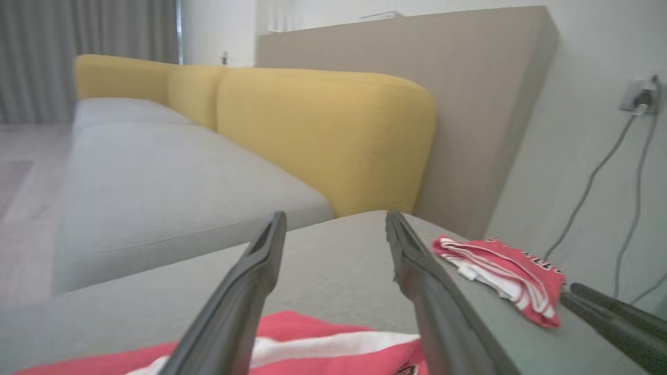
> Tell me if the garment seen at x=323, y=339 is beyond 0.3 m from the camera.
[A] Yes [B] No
B
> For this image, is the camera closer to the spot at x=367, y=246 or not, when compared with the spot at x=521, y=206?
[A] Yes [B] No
A
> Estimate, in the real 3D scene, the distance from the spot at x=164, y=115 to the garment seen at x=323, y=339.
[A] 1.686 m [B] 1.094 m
A
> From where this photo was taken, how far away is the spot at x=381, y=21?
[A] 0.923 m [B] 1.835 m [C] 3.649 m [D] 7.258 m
A
